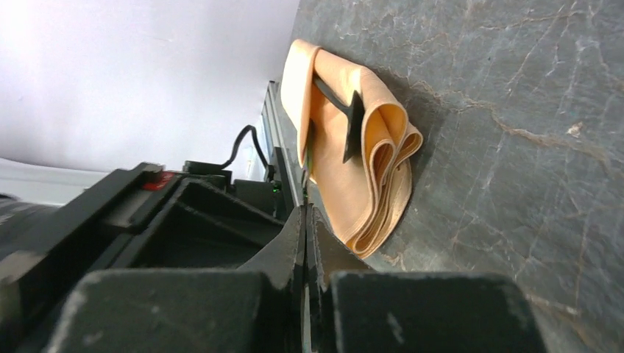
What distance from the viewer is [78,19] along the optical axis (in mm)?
515

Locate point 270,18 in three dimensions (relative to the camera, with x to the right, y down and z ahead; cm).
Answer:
(-7.2, -28.6, 56.9)

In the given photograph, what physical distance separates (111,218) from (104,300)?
95mm

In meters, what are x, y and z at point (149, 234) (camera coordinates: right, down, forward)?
(-0.059, 0.021, 0.115)

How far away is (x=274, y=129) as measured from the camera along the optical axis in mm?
546

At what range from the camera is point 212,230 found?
0.471ft

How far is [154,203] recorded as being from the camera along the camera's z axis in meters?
0.128

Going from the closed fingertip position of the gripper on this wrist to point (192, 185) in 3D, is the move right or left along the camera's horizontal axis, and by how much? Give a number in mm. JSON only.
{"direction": "left", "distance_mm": 56}

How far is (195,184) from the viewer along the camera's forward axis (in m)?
0.157

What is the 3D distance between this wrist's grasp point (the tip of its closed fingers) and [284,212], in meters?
0.236

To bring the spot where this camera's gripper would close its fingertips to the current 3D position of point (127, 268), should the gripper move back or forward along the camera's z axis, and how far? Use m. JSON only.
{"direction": "back", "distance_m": 0.049}

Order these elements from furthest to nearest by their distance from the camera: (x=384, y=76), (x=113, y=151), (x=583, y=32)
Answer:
(x=113, y=151), (x=384, y=76), (x=583, y=32)

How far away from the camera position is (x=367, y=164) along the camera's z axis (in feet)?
0.558

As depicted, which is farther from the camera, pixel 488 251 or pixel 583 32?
pixel 488 251

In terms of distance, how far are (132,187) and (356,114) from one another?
0.426ft

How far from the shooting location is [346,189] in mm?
224

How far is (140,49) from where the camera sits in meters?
0.559

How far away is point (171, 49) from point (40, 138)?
32.4cm

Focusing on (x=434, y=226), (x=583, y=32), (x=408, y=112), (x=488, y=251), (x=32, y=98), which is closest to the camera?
(x=583, y=32)

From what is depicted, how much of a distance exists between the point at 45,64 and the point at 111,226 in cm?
62.0

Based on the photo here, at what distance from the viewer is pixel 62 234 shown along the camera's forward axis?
95 millimetres

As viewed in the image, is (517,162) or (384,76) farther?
(384,76)

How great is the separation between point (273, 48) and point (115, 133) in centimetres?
36.5

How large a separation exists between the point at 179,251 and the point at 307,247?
0.224ft

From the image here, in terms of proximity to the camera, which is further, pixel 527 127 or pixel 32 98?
pixel 32 98

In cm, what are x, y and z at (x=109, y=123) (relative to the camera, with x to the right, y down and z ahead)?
(-40.0, -10.7, 62.9)

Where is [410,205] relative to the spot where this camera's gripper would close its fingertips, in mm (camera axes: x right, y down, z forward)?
(57, -1, 26)
